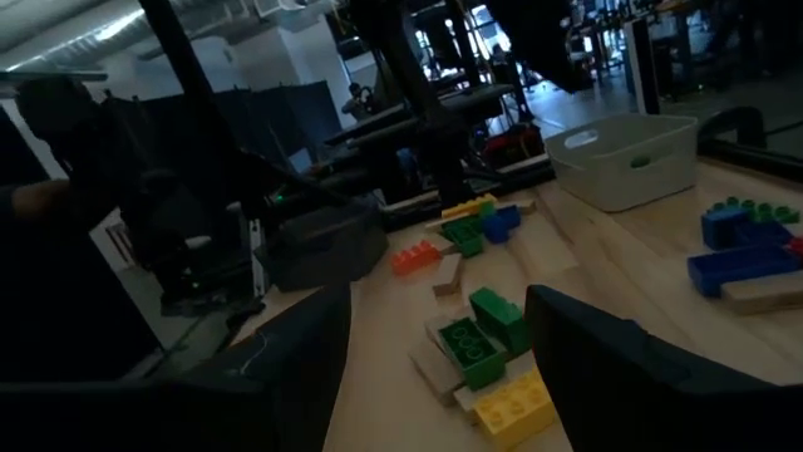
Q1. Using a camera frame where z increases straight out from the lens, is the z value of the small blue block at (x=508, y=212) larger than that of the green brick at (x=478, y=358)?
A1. yes

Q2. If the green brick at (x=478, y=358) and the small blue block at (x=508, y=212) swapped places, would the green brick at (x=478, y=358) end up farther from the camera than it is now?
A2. yes

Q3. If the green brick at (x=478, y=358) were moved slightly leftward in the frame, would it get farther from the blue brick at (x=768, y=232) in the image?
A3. yes

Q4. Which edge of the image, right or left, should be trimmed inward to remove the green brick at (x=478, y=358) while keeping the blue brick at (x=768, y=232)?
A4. left

